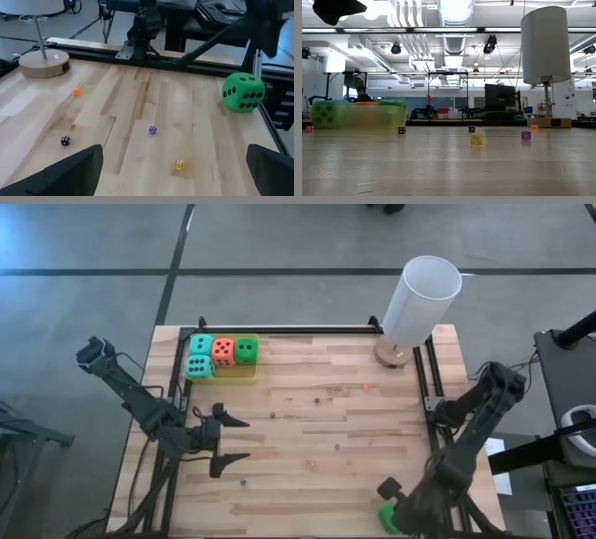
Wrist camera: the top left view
Am I right that the bright green die located at <244, 92> is wider than 0.06 m? (Y/N) -> Y
camera to the bright green die located at <244, 92> distance pls -> ~0.504 m
